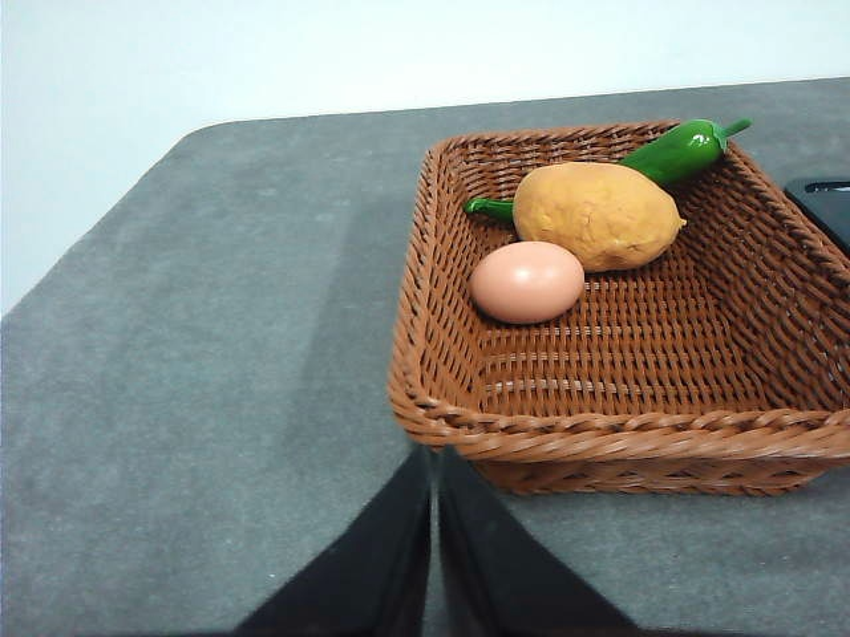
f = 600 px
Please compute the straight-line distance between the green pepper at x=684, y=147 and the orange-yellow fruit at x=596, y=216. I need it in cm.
approx 9 cm
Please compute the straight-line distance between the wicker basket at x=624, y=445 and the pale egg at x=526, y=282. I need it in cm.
approx 13 cm
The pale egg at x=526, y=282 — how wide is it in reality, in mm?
Maybe 59 mm.
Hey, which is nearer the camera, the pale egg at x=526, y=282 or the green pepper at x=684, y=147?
It looks like the pale egg is nearer.
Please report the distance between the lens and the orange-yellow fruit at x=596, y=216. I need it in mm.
It's roughly 326 mm from the lens.
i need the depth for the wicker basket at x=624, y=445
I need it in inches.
About 8 in.
